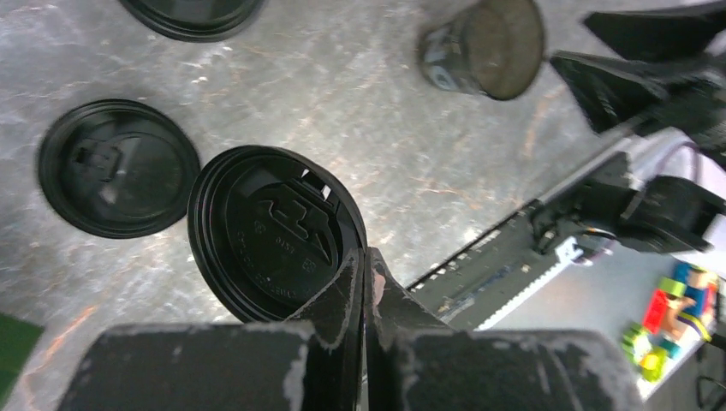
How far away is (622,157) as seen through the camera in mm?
540

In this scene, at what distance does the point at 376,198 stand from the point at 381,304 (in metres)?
0.304

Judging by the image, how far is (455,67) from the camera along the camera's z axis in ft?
1.014

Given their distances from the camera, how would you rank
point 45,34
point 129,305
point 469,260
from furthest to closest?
point 469,260
point 129,305
point 45,34

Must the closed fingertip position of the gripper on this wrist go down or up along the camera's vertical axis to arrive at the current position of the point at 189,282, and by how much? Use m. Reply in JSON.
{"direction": "down", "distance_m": 0.049}

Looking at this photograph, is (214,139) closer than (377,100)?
Yes

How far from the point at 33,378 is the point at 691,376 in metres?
4.087

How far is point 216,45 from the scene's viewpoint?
29.3 cm

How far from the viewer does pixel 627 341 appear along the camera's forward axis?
667 mm

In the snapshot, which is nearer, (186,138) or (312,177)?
(312,177)

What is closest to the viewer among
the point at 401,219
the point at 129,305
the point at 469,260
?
the point at 129,305

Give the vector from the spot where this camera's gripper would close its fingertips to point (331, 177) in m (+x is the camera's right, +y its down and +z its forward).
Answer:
(-0.014, -0.031, 0.007)

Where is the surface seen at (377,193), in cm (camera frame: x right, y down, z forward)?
(0.9, -1.3, 38.9)

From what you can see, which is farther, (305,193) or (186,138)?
(186,138)

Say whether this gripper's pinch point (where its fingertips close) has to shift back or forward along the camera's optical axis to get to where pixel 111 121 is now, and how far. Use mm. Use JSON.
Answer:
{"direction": "forward", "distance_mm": 92}

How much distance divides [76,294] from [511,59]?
1.331ft

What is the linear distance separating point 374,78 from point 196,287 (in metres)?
0.255

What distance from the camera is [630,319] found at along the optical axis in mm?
675

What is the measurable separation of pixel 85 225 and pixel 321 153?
0.626ft

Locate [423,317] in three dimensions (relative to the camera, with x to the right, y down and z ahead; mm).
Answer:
(12, 24, 79)

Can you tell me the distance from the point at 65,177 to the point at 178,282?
12.6 cm

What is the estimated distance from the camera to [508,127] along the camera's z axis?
0.444 metres

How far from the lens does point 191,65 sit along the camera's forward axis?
0.290 m

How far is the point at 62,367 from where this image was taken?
0.301 meters

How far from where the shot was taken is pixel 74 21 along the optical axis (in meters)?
0.254

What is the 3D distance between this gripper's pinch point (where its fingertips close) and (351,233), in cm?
1.1

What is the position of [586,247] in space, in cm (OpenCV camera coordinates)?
(32.9, 6.1, 55.6)
